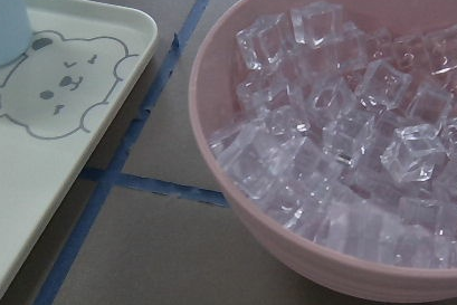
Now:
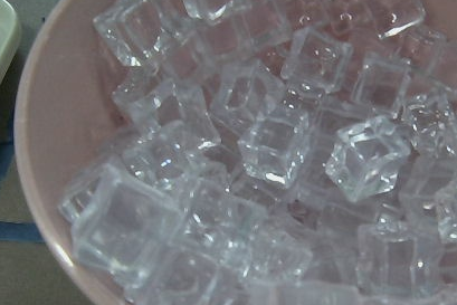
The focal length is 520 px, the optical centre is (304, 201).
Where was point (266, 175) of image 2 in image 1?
[337, 158]
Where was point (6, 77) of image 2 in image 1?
[143, 73]
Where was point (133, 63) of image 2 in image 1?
[255, 67]
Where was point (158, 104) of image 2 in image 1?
[271, 96]
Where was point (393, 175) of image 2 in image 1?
[430, 170]
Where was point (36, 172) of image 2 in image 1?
[199, 120]
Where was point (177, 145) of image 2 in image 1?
[285, 121]
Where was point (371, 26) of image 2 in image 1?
[427, 65]
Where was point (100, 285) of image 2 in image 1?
[238, 189]
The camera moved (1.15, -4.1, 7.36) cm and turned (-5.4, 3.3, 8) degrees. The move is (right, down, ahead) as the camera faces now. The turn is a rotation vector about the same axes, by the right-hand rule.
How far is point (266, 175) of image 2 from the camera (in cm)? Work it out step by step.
In image 1: (337, 158)
Lens distortion: small
Corrected for the turn = (337, 158) rotated by (5.4, -3.3, -8) degrees = (297, 106)
Shift in y = 106 - 175 = -69 px
Pixels from centre = 106 - 201 = -95 px
Depth = (focal length * move down - pixels from centre * move ahead) / shift = (520 * (-4.1) - (-95) * 7.36) / (-69) = (-2132 - (-699.2)) / (-69) = -1432.8 / (-69) = 20.8 cm
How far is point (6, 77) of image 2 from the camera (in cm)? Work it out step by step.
In image 1: (143, 73)
Lens distortion: small
Corrected for the turn = (143, 73) rotated by (5.4, -3.3, -8) degrees = (84, 44)
Shift in x = 84 - 6 = 78 px
Pixels from centre = 84 - 304 = -220 px
Depth = (focal length * move right - pixels from centre * move ahead) / shift = (520 * 1.15 - (-220) * 7.36) / 78 = (598 - (-1619.2)) / 78 = 2217.2 / 78 = 28.4 cm
